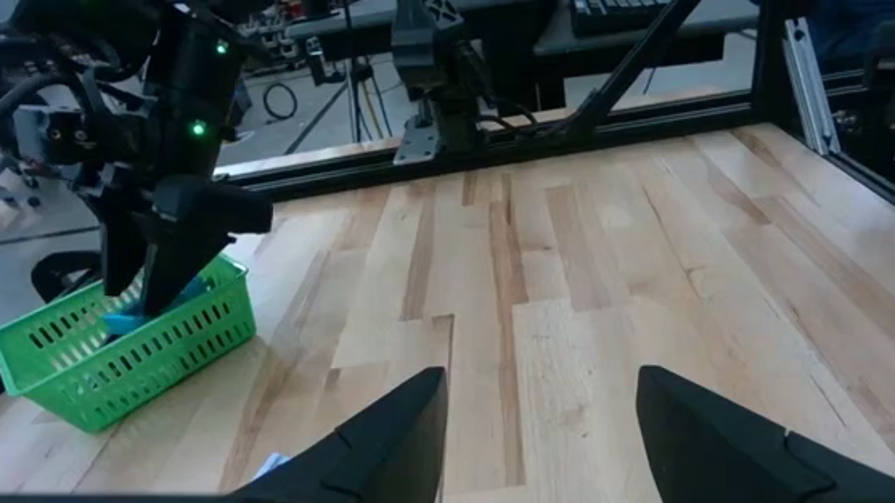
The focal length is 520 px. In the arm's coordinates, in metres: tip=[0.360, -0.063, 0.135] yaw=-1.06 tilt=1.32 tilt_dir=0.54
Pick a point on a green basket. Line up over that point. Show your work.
Green basket: pixel (92, 380)
Spot straight below the gripper: below the picture
Gap right in the picture ≈ -0.288 m
Gap up in the picture ≈ 0.160 m
Picture right, in the arm's axes = (cos(yaw), sin(yaw)) = (cos(-1.06), sin(-1.06)) = (0.489, -0.872)
Picture up, in the arm's axes = (-sin(yaw), cos(yaw)) = (0.872, 0.489)
Move = gap right × picture right + gap up × picture up = -0.288 × (0.489, -0.872) + 0.160 × (0.872, 0.489) = (-0.001, 0.329) m
New position = tip + move = (0.360, -0.063) + (-0.001, 0.329) = (0.359, 0.266) m
Distance to move = √((-0.001)² + 0.329²) = 0.329 m
Lined up before moving (within 0.02 m)? 0.329 ≥ 0.02, so no
